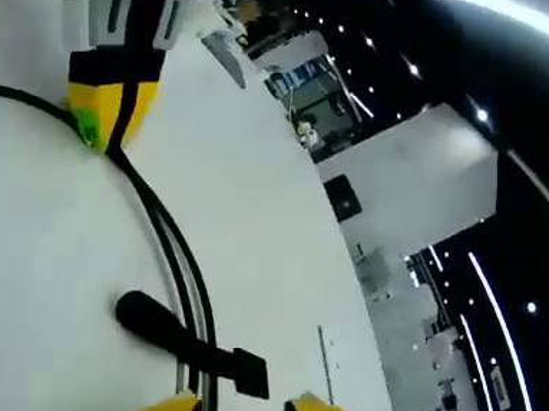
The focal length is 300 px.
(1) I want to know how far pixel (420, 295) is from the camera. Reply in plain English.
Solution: The z-distance from the camera to pixel (420, 295) is 2.193 metres.
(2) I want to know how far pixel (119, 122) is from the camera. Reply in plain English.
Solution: The z-distance from the camera to pixel (119, 122) is 0.161 metres.
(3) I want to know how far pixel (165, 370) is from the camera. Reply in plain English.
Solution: The z-distance from the camera to pixel (165, 370) is 0.129 metres.
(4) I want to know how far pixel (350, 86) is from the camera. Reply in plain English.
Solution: The z-distance from the camera to pixel (350, 86) is 5.231 metres.
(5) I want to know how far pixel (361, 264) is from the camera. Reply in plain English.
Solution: The z-distance from the camera to pixel (361, 264) is 2.653 metres.
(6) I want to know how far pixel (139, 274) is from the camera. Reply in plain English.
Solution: The z-distance from the camera to pixel (139, 274) is 0.149 metres.
